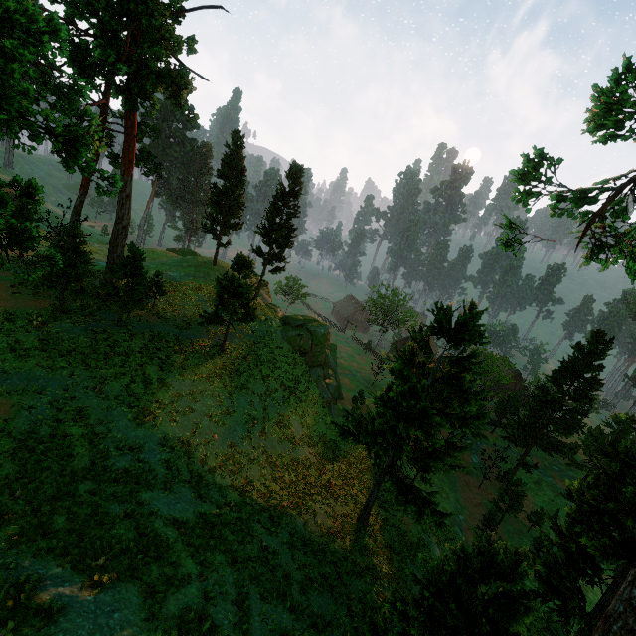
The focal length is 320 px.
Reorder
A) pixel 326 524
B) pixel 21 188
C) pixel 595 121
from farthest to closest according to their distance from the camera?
pixel 326 524, pixel 595 121, pixel 21 188

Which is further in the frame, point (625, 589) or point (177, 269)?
point (177, 269)

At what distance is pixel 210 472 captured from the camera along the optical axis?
61.1 ft

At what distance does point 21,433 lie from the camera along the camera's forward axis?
14891 millimetres

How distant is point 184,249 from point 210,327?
38.5m

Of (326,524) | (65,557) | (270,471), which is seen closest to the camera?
(65,557)

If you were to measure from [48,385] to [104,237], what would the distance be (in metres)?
73.5

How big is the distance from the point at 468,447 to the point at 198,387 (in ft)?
59.7

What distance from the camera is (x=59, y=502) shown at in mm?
12664

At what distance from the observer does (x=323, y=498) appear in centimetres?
2225

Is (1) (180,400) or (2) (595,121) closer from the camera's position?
(2) (595,121)

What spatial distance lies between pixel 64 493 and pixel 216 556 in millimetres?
6817

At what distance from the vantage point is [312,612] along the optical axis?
13.4m

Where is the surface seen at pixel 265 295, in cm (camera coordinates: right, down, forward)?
(-751, -322, 4575)

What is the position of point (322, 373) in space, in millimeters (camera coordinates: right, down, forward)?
(529, 6520, 37594)

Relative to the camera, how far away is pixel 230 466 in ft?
66.0

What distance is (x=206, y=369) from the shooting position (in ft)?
81.4

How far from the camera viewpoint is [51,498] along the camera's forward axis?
41.9 feet

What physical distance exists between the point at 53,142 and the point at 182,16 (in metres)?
21.2

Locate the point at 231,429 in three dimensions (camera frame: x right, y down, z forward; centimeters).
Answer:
(-613, 788, 2242)

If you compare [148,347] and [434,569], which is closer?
[434,569]

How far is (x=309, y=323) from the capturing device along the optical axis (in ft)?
119

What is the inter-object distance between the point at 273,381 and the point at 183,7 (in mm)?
28390
